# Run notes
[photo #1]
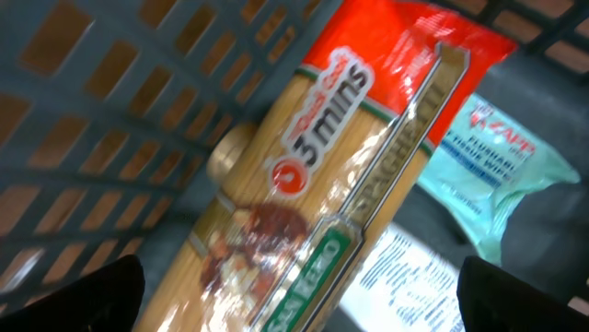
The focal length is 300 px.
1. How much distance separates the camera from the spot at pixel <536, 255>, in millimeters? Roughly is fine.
Roughly 185 mm from the viewpoint.
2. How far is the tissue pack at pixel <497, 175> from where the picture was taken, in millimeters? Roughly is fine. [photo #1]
The depth is 173 mm.
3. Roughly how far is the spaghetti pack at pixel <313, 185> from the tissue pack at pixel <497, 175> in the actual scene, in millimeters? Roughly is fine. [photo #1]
The distance is about 113 mm.
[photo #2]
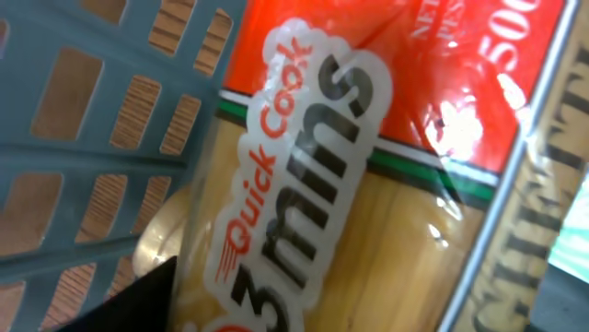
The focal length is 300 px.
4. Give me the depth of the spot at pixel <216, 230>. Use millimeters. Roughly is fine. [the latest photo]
Estimated at 70 mm.
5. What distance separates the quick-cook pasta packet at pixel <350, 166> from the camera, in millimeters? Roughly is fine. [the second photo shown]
Depth: 62 mm.
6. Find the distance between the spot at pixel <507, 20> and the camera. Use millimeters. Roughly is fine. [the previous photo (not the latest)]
Roughly 182 mm.
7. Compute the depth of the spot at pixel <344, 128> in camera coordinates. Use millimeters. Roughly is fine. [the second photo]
Somewhere near 62 mm.
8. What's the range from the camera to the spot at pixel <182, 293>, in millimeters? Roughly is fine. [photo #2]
Roughly 72 mm.
